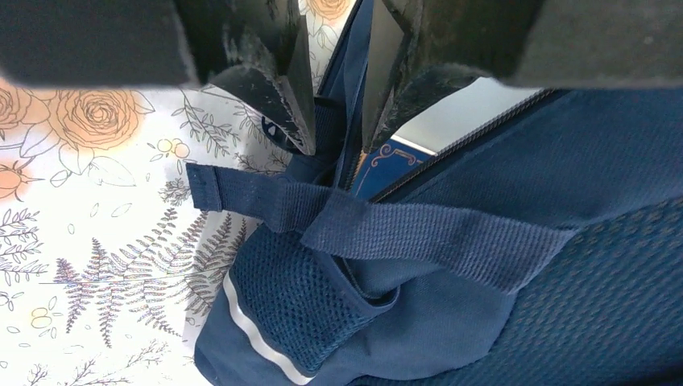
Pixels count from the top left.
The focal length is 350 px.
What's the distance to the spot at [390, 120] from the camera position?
0.102 m
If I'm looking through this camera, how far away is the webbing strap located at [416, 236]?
0.124 m
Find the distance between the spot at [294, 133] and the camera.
0.115 m
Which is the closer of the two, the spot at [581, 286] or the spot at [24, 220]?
the spot at [581, 286]
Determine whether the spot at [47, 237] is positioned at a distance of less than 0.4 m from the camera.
yes
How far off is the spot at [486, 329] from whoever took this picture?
0.148 m
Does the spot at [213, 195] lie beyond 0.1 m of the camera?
yes
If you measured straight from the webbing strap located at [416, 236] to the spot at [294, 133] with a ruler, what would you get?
0.056 m
